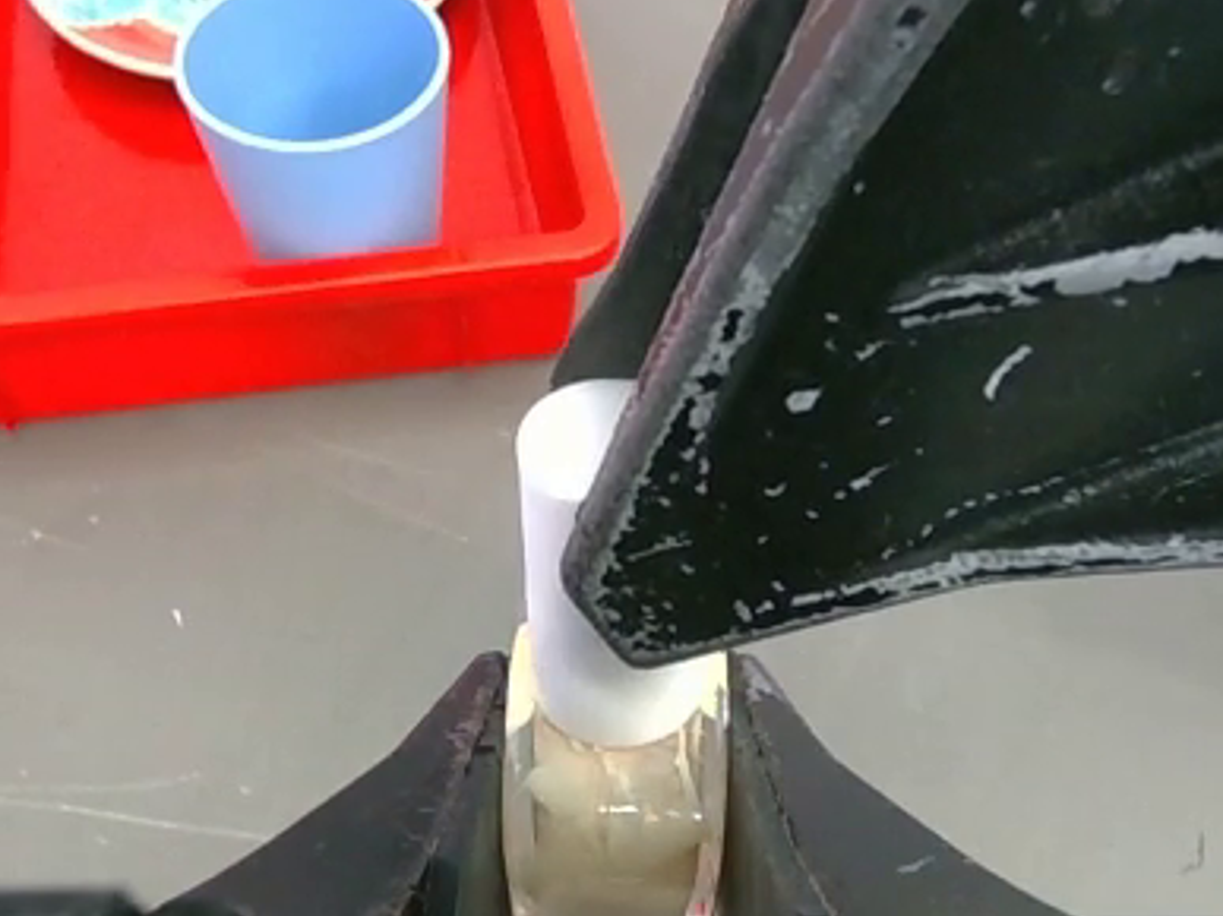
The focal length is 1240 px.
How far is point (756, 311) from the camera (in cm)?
7.0
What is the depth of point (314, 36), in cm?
43.1
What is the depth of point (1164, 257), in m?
0.067
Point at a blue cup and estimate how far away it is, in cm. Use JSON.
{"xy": [311, 74], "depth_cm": 44.0}
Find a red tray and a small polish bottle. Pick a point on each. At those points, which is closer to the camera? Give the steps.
Red tray: at (7, 241), depth ≈ 52.4 cm
Small polish bottle: at (611, 743), depth ≈ 11.0 cm
Compare the depths: 11.0 < 52.4
Answer: small polish bottle
